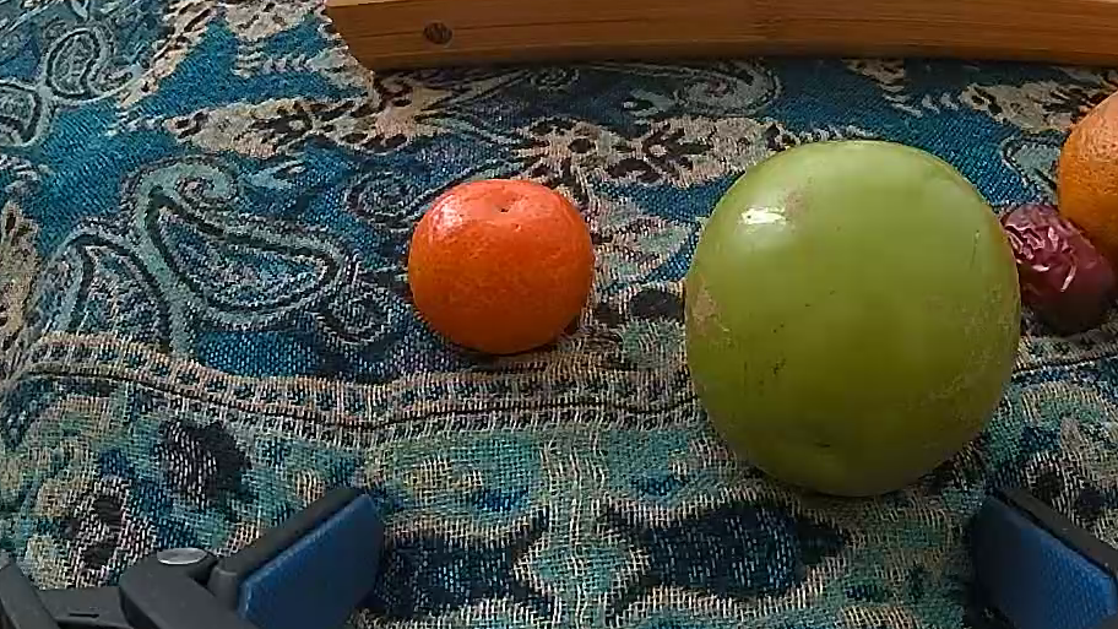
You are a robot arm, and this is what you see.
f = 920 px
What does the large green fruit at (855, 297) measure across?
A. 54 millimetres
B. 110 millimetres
A
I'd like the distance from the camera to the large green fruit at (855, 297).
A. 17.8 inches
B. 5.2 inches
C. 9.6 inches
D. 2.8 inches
B
